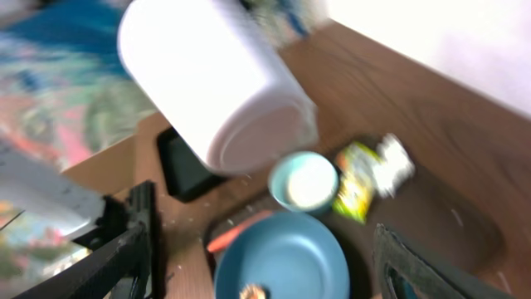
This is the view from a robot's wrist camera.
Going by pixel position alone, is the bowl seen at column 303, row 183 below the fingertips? No
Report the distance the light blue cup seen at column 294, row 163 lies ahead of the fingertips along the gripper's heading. 40.0 cm
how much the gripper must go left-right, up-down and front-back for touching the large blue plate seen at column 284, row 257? Right by 3.5 cm, down by 28.2 cm and forward by 26.3 cm
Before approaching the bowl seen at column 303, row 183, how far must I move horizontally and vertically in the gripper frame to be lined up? Right by 7.6 cm and down by 21.0 cm
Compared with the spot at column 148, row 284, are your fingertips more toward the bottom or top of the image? Top
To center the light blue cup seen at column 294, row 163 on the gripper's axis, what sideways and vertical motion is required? Right by 5.9 cm and down by 17.6 cm
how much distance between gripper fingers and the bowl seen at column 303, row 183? 44.2 cm
